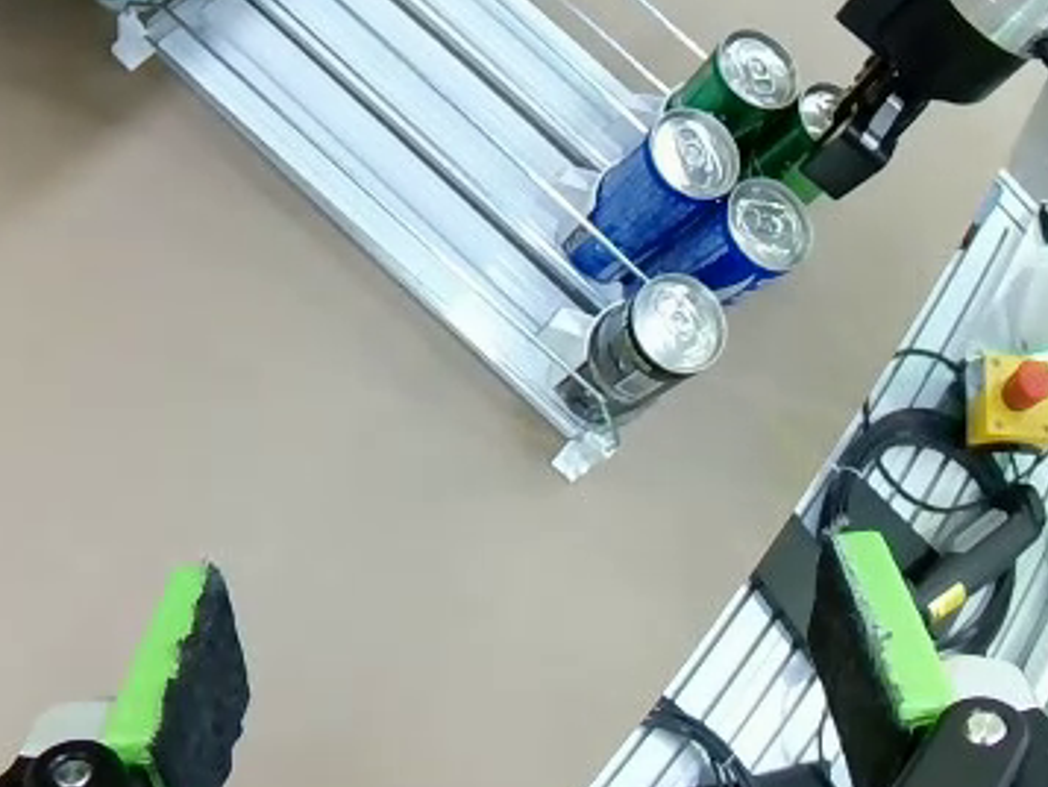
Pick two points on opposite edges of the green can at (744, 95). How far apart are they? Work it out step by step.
True size ≈ 4.9 cm
Edges: (705, 58), (769, 119)
Apparent size = √((769 - 705)² + (119 - 58)²) = 88 px
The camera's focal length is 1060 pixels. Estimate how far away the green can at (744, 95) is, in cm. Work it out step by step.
Distance from the camera = focal length × true size / apparent size = 1060 × 4.9 / 88 = 59.0 cm
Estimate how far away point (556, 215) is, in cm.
65.8
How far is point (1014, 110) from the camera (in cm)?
82.4
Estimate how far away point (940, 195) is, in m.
0.77
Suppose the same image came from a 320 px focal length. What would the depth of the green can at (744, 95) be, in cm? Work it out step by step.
Distance from the camera = focal length × true size / apparent size = 320 × 4.9 / 88 = 17.8 cm
